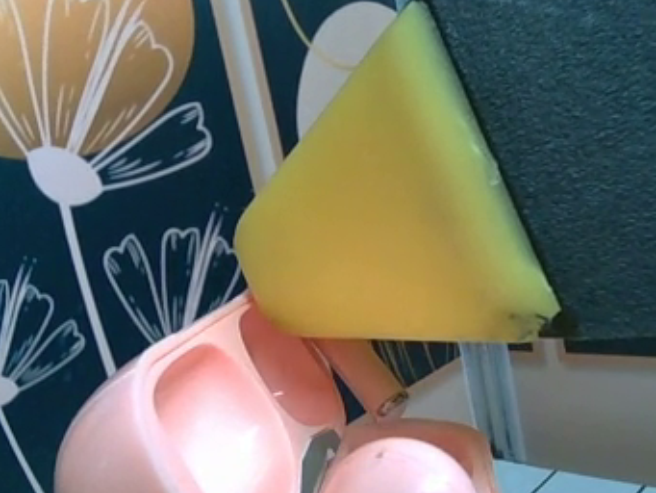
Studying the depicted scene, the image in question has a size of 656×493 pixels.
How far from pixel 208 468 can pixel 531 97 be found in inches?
1.71

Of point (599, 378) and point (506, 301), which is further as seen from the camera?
point (599, 378)

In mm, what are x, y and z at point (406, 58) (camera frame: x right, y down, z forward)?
(7, -17, 71)

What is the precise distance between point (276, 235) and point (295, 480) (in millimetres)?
29

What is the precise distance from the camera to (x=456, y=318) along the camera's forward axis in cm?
7.5

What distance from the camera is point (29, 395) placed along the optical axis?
55.1 centimetres

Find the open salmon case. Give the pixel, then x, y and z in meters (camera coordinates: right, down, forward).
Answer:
[193, 480], at (-0.010, 0.018, 0.059)

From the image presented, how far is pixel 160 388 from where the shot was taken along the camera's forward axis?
0.210 feet

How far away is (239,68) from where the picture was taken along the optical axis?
0.696 metres

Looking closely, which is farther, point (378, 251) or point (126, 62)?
point (126, 62)

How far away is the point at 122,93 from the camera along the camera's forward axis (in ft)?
2.016

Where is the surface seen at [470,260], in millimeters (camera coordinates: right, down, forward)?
(14, 1, 72)

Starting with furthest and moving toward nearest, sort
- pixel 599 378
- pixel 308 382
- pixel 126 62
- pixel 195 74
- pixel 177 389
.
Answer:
1. pixel 599 378
2. pixel 195 74
3. pixel 126 62
4. pixel 308 382
5. pixel 177 389

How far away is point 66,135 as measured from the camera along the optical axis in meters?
0.582

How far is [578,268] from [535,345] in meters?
0.841

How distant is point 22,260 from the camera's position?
1.817ft

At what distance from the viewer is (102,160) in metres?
0.600

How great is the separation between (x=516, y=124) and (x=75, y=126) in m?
0.561
